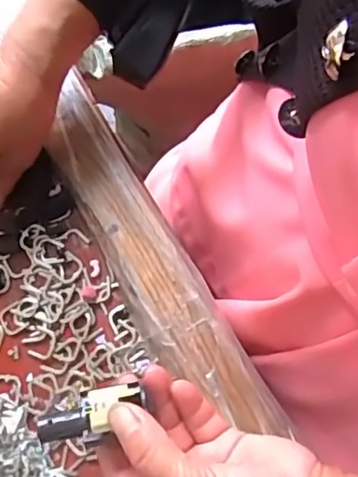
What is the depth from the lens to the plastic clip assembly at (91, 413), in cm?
27.5
